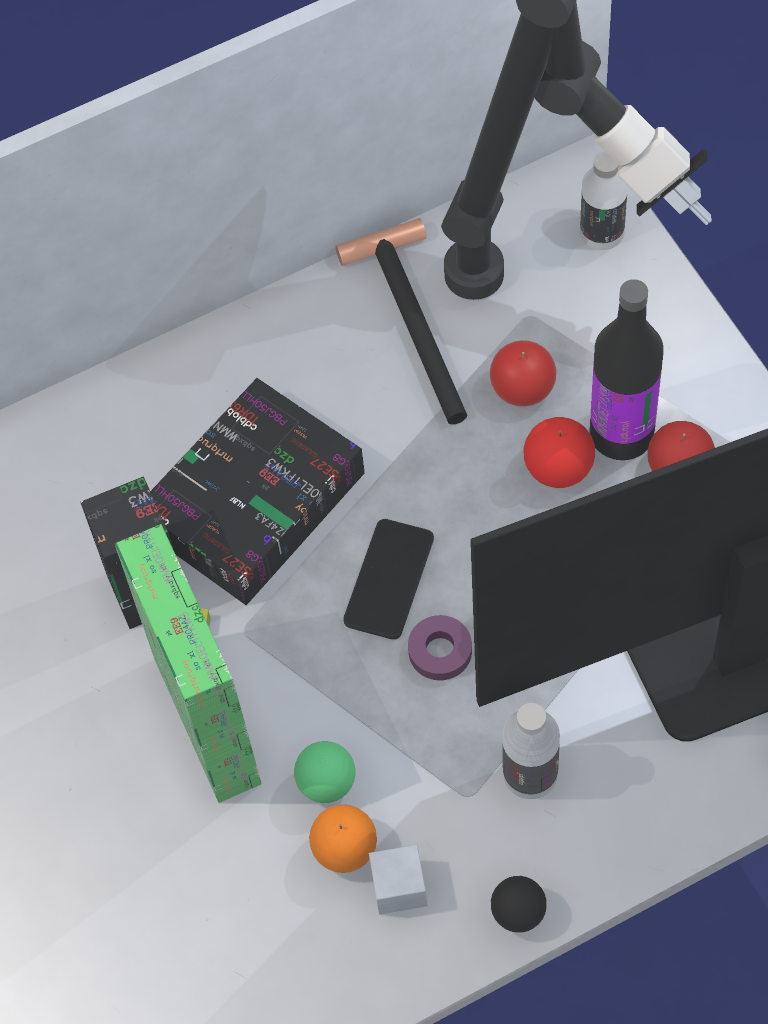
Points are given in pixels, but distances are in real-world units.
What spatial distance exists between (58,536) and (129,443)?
144 mm

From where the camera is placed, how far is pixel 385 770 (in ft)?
8.133

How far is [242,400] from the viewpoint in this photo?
263.6 centimetres

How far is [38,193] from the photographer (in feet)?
7.954

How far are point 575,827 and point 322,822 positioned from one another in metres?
0.276

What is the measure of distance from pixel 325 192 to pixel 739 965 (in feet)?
4.039

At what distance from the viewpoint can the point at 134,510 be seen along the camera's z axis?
2435 millimetres

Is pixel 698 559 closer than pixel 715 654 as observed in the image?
Yes

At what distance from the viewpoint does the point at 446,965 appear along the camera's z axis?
2.374 meters

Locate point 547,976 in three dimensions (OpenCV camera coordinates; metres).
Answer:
(0.226, 0.642, 3.128)

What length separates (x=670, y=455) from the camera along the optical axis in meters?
2.566

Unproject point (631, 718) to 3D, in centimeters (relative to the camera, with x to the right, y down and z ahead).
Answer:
(27.3, 22.7, 249.3)

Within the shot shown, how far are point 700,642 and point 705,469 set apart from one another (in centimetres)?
46.7

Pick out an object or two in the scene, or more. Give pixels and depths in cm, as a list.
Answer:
- phone (388,579): 257.6 cm
- bottle (626,378): 247.8 cm

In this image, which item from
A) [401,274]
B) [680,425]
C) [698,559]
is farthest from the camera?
[401,274]

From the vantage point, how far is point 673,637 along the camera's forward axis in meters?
2.524

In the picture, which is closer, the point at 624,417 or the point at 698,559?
the point at 698,559

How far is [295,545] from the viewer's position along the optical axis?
2.600 metres
